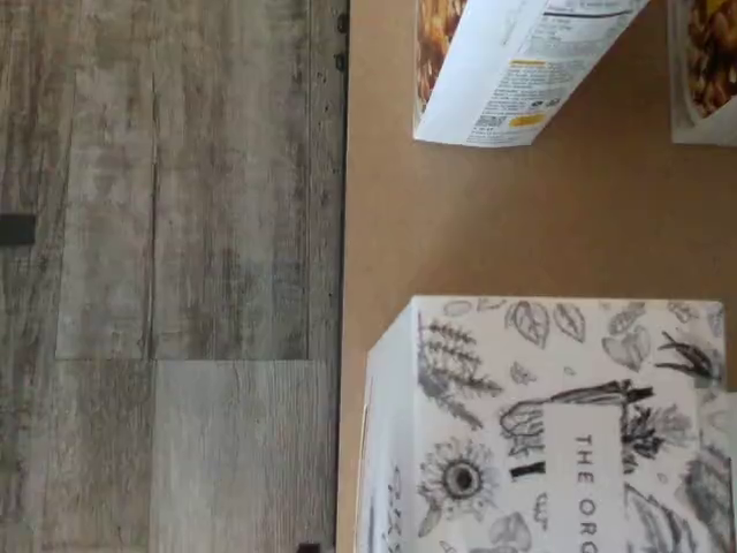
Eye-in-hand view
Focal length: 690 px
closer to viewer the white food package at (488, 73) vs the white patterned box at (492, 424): white patterned box
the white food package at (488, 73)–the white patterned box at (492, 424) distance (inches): 6.5
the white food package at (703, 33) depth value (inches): 12.3
